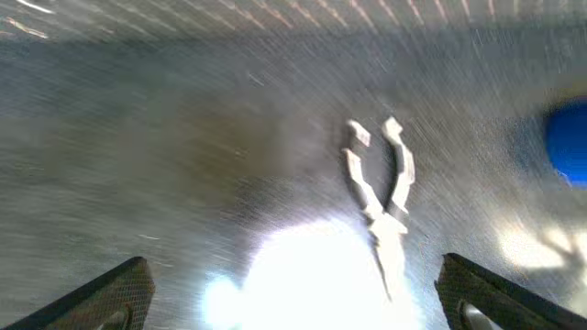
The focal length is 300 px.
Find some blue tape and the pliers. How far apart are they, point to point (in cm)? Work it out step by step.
Blue tape: pixel (568, 142), depth: about 27.6 cm
Pliers: pixel (389, 235), depth: about 26.9 cm
Gap across the image: about 19.1 cm
Depth gap = 27.6 - 26.9 = 0.7 cm
Total distance = sqrt(gap across the image^2 + depth gap^2) = sqrt(19.1^2 + 0.7^2) = 19.1 cm
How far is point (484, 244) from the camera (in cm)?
28.0
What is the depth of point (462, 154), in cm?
28.3
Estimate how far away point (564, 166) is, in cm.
28.4
